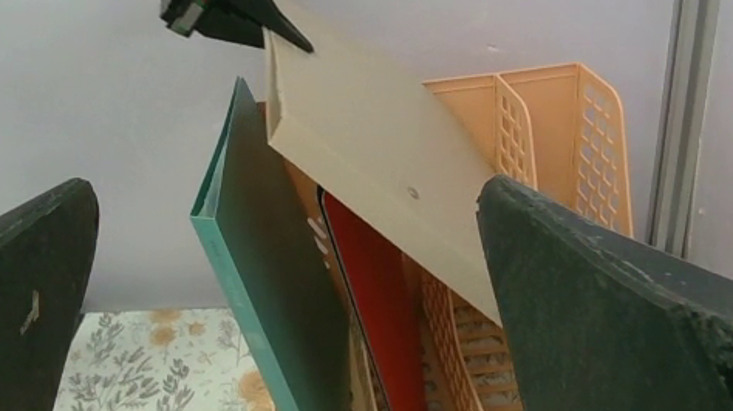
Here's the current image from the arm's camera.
If this photo were mirrored horizontally, would the large beige folder @ 364,129 appear to the right or left of the teal folder @ 249,218?
left
If a robot mixed up left and right and fetched what it thought was the left one of the teal folder @ 249,218 and the large beige folder @ 364,129 in this image, which would it bring, the teal folder @ 249,218 or the large beige folder @ 364,129?
the large beige folder
